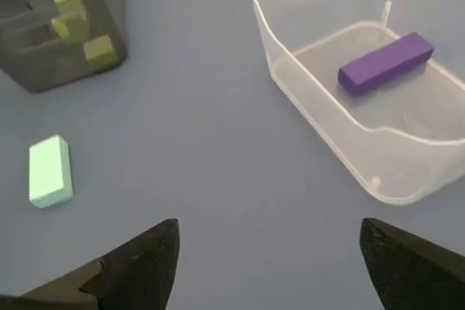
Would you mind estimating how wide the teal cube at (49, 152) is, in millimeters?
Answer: 32 mm.
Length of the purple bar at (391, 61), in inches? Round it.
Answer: 3 in.
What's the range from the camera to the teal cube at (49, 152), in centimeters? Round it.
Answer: 27 cm.
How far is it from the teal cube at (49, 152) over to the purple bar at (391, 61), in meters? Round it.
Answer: 0.29 m.
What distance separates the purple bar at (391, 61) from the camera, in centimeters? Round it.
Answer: 25 cm.
